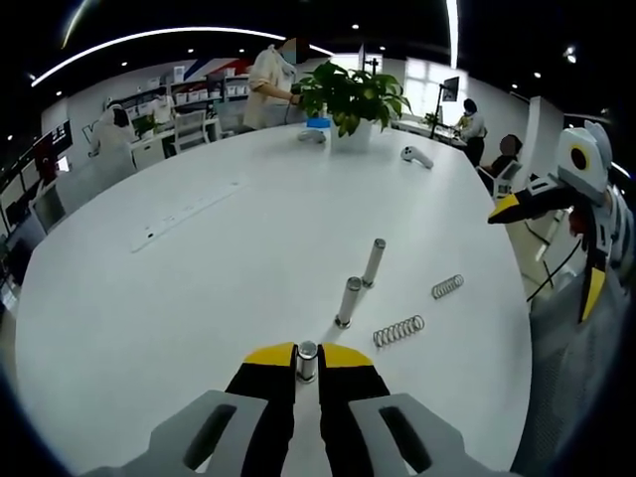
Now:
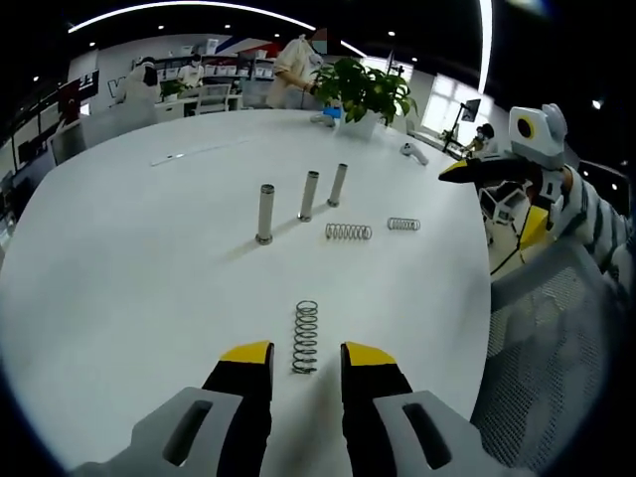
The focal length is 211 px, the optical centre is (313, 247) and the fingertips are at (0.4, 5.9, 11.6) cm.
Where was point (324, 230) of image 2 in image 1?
[372, 338]
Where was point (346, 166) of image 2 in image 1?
[384, 243]
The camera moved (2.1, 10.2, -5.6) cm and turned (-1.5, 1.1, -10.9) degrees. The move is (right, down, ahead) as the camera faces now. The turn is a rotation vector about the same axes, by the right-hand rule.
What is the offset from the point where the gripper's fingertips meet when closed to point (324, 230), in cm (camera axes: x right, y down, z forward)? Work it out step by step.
Same point in image 1: (372, 338)
Lens distortion: small
With the camera's turn undone = (372, 338) rotated by (1.5, -1.1, 10.9) degrees = (350, 340)
Disparity in y = 340 - 230 = 110 px
Pixels from centre = 340 - 247 = 93 px
Depth = (focal length · move down - pixels from centre · move ahead) / disparity = (211 · 10.2 - 93 · (-5.6)) / 110 = (2152.2 - (-520.8)) / 110 = 2673 / 110 = 24.3 cm
Right of the camera = (x - centre x) · depth / focal length = (324 - 313) · 24.3 / 211 = 1.3 cm
Down from the camera = (y - centre y) · depth / focal length = (230 - 247) · 24.3 / 211 = -2.0 cm
From the fingertips = (right, down, depth) - fingertips = (1.3, -2.0, 24.3) - (0.4, 5.9, 11.6) = (0.9, -7.9, 12.7) cm
Between the fingers? no
